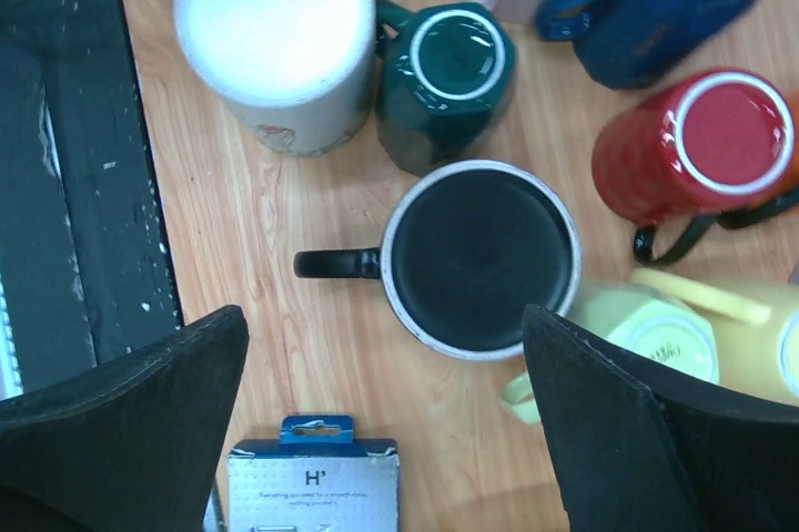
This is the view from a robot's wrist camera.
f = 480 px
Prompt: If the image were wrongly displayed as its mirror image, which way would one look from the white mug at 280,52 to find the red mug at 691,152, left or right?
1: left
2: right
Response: 1

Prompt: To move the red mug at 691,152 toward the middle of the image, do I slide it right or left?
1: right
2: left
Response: 2

